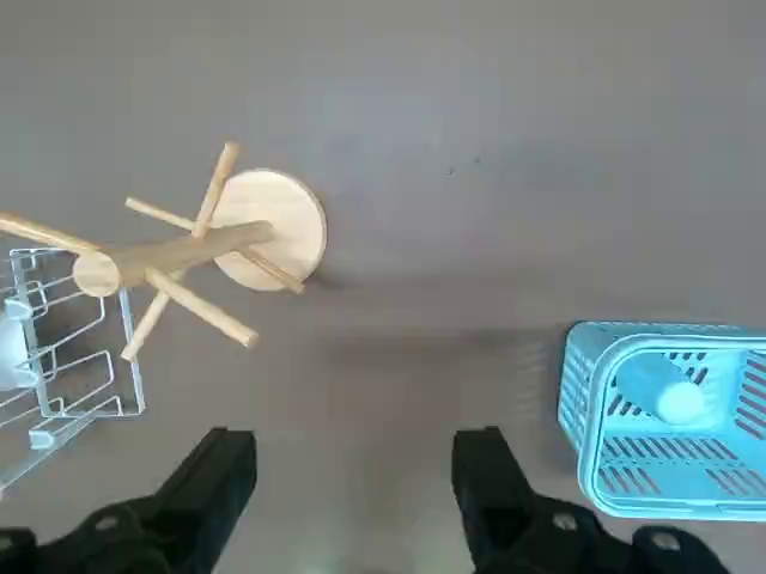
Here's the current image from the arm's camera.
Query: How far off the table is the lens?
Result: It's 0.579 m up.
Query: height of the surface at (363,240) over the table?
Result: It's 0.000 m up.
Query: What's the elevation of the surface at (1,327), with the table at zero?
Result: It's 0.125 m up.
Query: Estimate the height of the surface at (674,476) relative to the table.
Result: Its height is 0.095 m.
